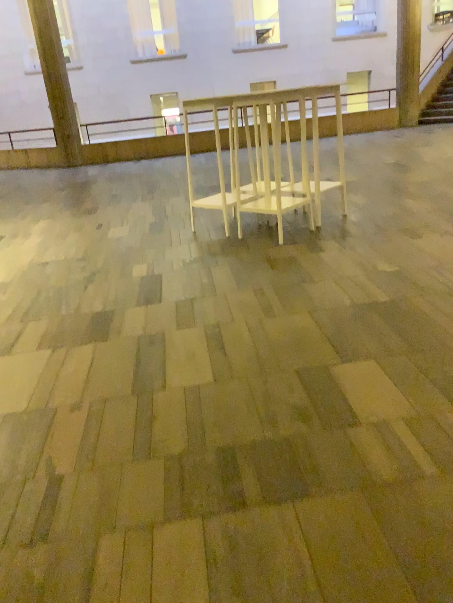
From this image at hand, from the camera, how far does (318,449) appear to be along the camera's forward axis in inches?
69.3

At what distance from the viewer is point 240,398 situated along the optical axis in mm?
2105

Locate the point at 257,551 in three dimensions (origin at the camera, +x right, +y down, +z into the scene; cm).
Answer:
(9, 71, 139)

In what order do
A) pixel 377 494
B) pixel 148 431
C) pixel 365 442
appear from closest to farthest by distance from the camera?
pixel 377 494, pixel 365 442, pixel 148 431

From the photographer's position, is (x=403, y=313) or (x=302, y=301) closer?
(x=403, y=313)

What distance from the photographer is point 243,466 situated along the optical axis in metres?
1.72

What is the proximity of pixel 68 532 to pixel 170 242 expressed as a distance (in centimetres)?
313

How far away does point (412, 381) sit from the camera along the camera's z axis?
6.84ft

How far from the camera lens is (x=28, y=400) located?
2266mm

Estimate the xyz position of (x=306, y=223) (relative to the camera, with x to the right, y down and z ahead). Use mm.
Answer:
(725, -635, 4457)

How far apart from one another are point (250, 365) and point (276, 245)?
6.14ft

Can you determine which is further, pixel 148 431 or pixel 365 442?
pixel 148 431

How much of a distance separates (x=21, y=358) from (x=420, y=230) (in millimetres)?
3143

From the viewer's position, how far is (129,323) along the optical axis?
9.68 ft

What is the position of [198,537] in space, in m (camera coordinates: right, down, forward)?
(-0.08, 0.71, 1.45)

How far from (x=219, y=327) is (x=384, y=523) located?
149 cm

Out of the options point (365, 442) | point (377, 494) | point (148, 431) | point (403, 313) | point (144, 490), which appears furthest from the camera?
point (403, 313)

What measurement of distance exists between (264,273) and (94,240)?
203 centimetres

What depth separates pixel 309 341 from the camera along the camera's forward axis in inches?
98.9

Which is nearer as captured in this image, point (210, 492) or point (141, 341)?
point (210, 492)

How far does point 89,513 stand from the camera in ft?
5.20

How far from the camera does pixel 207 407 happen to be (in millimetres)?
2064

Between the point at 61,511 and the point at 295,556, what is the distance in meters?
0.76
